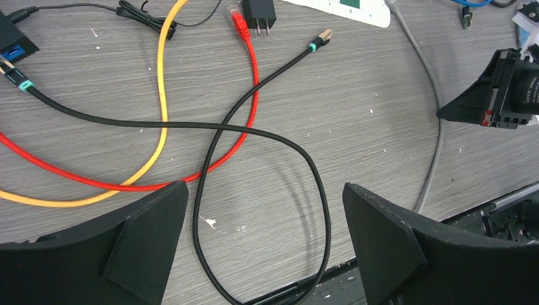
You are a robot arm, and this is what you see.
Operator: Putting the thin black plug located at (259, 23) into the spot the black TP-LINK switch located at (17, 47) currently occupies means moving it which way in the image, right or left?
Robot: left
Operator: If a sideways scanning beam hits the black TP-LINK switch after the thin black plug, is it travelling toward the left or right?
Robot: left
